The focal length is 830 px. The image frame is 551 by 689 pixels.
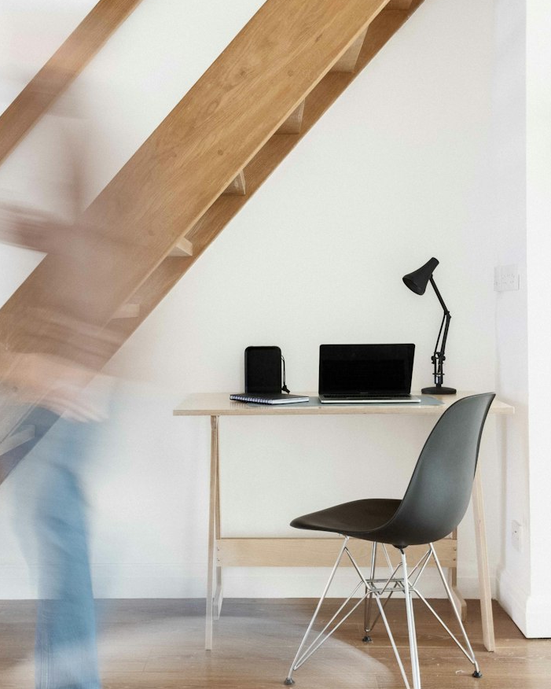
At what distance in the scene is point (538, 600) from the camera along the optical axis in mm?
2768

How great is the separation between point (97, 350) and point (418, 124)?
174cm

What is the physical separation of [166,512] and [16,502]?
4.23ft

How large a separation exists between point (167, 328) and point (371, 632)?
53.6 inches

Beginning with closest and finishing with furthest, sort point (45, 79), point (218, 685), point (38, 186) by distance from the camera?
1. point (38, 186)
2. point (218, 685)
3. point (45, 79)

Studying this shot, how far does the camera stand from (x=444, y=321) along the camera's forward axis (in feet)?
10.1

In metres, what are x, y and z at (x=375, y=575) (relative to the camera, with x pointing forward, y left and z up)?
(3.14, -0.38, -0.88)

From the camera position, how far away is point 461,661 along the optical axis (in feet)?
8.38

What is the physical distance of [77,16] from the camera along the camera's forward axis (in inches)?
128

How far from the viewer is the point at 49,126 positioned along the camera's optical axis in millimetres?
1931

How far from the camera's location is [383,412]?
8.53 ft

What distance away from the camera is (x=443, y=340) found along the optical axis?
307 centimetres

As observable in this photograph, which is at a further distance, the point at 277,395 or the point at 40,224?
the point at 277,395

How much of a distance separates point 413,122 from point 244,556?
69.5 inches

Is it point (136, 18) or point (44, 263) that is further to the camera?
point (136, 18)

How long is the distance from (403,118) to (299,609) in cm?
191

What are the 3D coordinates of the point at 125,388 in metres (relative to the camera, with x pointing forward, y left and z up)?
(3.06, 0.56, -0.16)

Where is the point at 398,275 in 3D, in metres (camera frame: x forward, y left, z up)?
(3.23, -0.48, 0.27)

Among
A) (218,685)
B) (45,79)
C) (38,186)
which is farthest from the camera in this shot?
(45,79)

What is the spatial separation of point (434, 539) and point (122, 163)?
1874mm

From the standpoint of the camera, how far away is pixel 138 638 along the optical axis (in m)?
2.77

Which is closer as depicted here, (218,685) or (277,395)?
(218,685)

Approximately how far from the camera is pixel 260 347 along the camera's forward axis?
2981 millimetres
